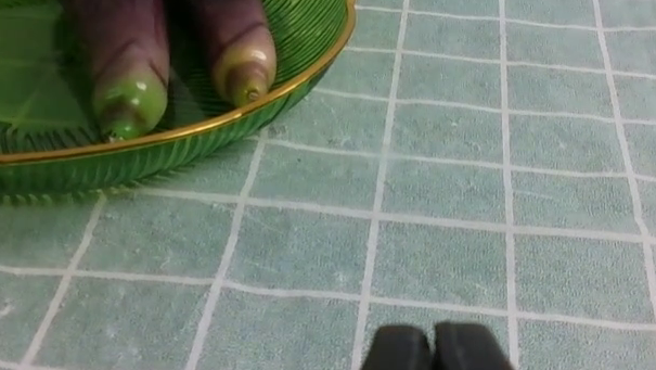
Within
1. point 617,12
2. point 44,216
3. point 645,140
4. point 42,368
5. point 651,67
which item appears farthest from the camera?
point 617,12

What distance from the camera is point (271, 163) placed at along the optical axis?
379 mm

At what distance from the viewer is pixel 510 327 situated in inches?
12.41

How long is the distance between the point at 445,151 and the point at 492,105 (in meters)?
0.042

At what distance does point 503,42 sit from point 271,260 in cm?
18.6

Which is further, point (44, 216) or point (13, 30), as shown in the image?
point (13, 30)

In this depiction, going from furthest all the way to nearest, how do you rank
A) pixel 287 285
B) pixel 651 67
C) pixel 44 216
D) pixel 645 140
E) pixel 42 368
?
pixel 651 67
pixel 645 140
pixel 44 216
pixel 287 285
pixel 42 368

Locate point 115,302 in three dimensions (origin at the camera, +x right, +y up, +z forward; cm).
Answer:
(-6.7, -3.7, 32.2)

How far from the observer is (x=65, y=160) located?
0.318m

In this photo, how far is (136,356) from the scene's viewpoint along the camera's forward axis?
305mm

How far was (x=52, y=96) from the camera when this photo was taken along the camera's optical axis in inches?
16.26

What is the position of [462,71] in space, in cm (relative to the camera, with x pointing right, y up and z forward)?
(6.1, 5.2, 43.9)

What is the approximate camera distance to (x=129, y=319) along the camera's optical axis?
316 mm

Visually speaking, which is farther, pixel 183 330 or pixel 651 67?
pixel 651 67

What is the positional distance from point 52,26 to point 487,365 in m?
0.395

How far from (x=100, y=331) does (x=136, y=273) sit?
0.026 metres

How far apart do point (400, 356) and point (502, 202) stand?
26.5 centimetres

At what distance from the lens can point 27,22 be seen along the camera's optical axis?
1.516 feet

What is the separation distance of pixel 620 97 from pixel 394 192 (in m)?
0.126

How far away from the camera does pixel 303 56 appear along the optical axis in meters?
0.410

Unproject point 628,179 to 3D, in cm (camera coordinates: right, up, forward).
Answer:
(11.7, 0.2, 37.8)

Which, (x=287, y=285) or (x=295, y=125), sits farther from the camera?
(x=295, y=125)

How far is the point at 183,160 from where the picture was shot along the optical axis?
1.156 feet
